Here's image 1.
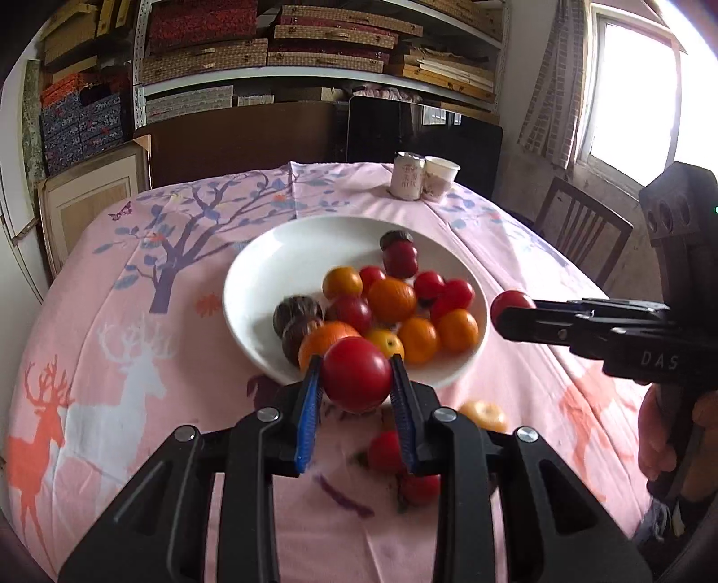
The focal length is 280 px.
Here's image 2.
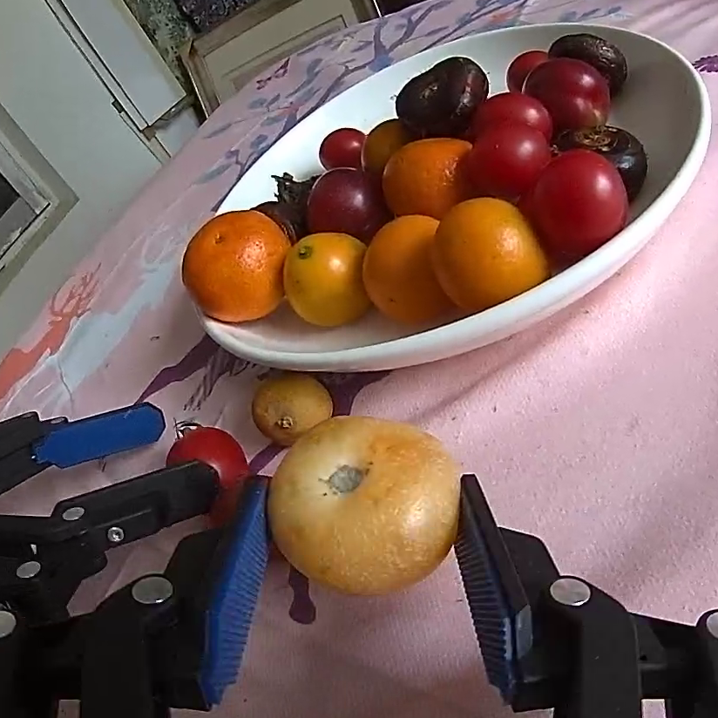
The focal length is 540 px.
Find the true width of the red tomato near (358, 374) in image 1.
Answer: 0.031 metres
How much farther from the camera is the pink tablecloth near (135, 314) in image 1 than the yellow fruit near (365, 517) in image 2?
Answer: 0.123 metres
